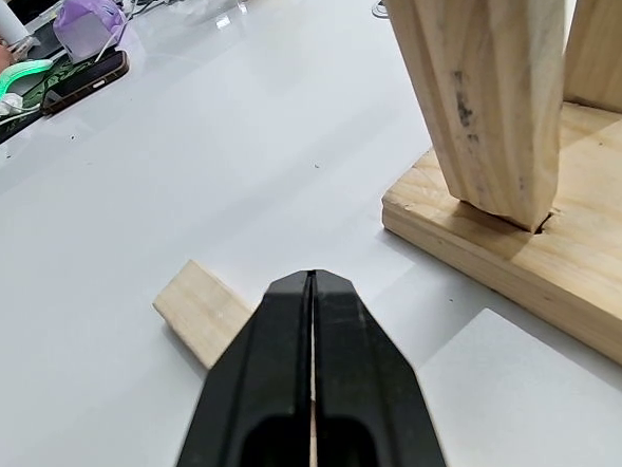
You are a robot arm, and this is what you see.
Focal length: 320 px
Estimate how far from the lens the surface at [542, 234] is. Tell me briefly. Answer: The distance from the camera to the surface at [542, 234] is 131 millimetres.
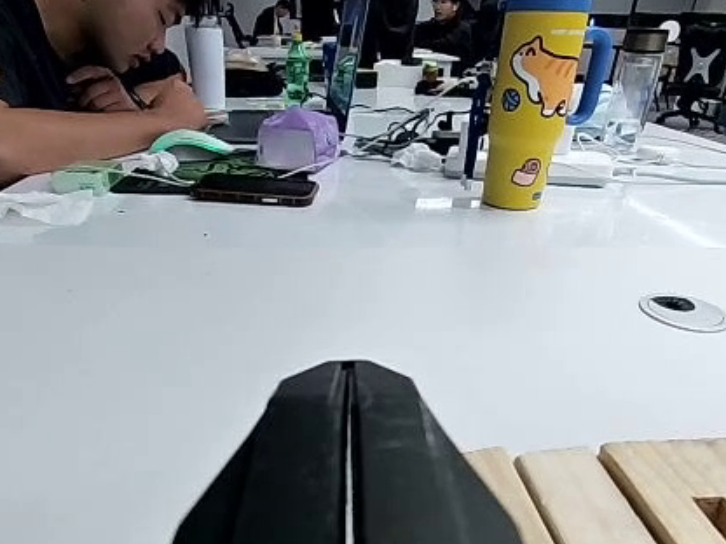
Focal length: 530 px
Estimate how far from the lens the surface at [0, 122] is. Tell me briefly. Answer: The distance from the camera to the surface at [0, 122] is 671 millimetres.
